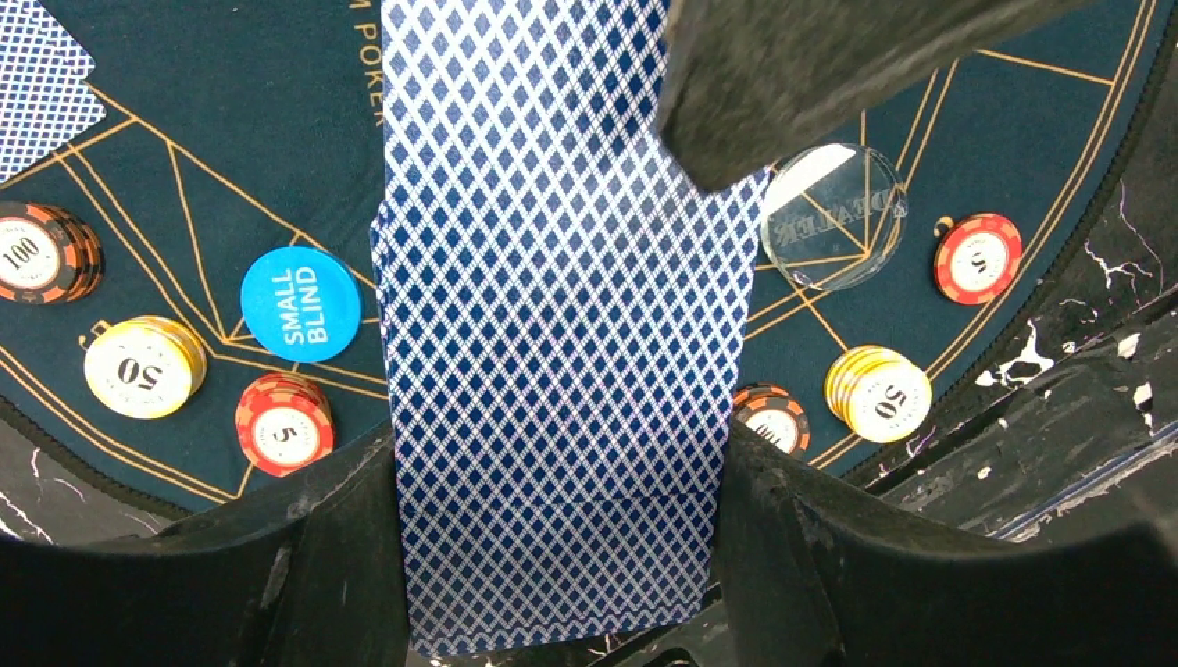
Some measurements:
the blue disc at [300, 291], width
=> 4.9cm
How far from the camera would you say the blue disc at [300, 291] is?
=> 25.0cm
